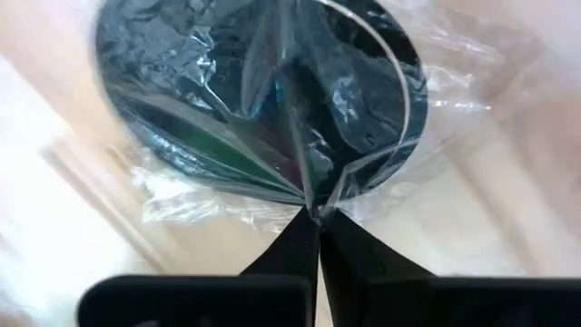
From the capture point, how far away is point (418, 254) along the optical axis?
4.75 inches

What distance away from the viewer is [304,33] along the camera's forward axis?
0.11 meters

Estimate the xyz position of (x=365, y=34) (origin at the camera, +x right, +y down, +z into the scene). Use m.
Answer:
(0.026, -0.046, 0.104)

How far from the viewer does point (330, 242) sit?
3.26 inches

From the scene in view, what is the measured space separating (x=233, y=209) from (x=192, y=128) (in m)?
0.04

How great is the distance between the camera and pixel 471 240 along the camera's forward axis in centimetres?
11.7

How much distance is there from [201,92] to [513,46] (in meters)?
0.11

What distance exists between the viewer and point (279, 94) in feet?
0.36

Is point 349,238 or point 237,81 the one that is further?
point 237,81

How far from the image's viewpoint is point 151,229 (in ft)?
0.44

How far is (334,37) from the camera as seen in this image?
0.10 meters

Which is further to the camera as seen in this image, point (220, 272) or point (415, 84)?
point (220, 272)

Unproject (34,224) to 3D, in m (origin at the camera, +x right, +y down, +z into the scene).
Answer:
(-0.123, 0.029, 0.141)

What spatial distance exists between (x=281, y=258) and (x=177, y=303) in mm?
32

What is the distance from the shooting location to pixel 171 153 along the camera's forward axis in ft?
0.41

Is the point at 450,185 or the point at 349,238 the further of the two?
the point at 450,185

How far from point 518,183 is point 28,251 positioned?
0.22 m

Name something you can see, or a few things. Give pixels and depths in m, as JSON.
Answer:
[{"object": "bagged black disc", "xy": [262, 100], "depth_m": 0.113}]
